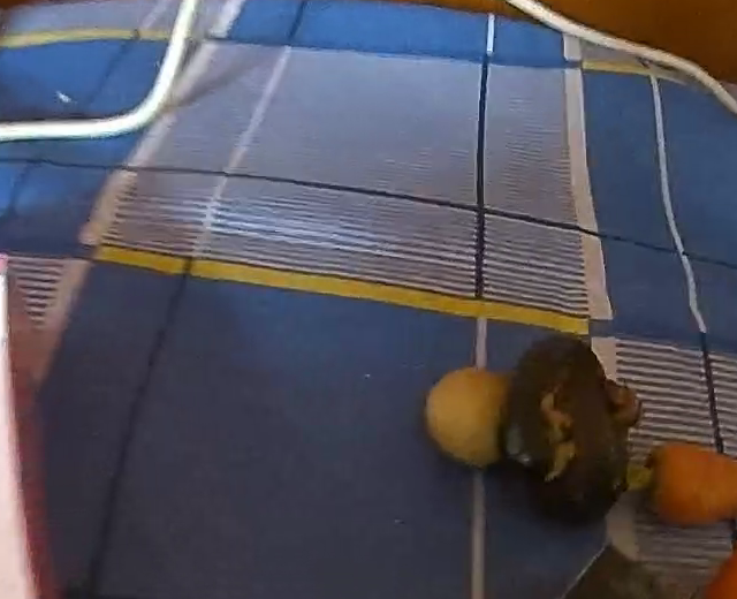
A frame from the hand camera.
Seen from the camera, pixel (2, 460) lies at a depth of 16.9cm.
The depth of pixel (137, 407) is 18.9cm.
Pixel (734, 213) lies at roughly 26.9cm from the camera.
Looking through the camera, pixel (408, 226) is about 24.7cm away.
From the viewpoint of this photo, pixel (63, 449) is 17.8cm away.
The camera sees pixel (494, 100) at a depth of 30.8cm.
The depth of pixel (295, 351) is 20.7cm.
